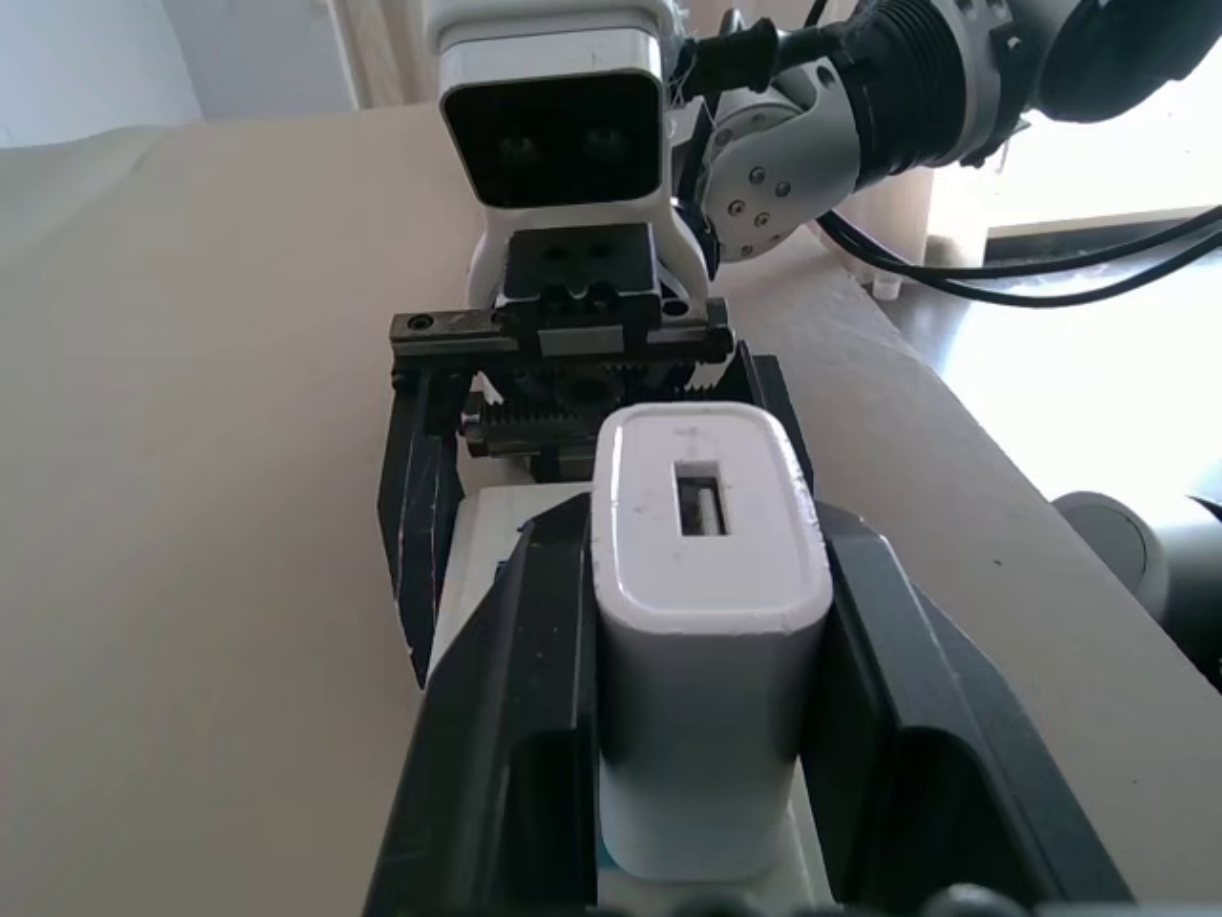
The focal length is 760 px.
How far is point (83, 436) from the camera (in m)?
0.245
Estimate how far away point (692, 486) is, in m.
0.084
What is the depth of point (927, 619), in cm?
6.9
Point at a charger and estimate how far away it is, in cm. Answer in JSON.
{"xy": [705, 575], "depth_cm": 7.1}
